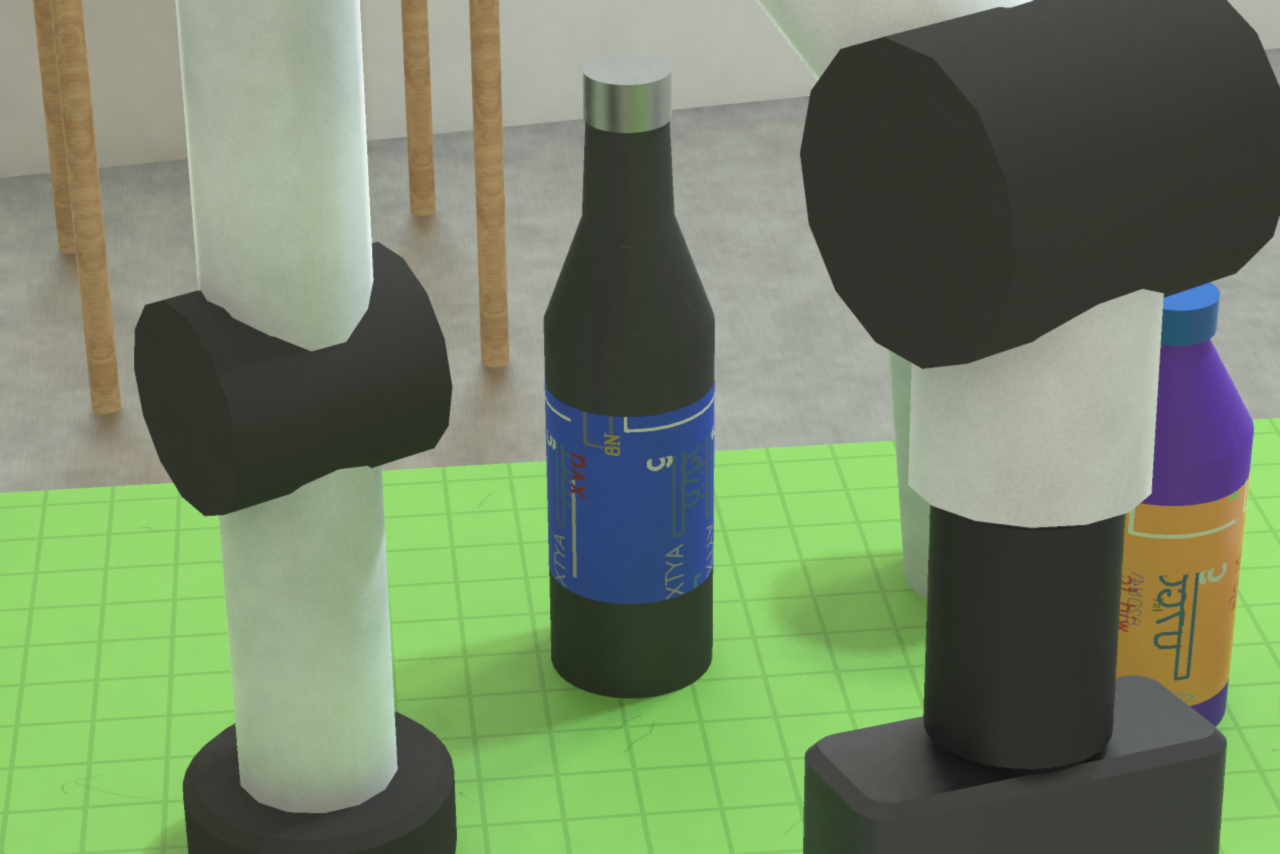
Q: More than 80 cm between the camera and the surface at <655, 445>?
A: yep
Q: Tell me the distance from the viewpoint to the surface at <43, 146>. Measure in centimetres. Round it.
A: 337 cm
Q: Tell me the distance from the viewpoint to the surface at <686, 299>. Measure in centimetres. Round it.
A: 103 cm
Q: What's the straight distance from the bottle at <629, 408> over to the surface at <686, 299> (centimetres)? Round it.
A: 4 cm
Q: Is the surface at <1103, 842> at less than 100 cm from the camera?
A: yep
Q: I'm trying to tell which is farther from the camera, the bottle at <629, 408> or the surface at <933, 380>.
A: the bottle at <629, 408>
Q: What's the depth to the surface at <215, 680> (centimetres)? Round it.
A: 110 cm
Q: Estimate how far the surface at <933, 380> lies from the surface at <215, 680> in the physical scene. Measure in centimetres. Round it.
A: 54 cm
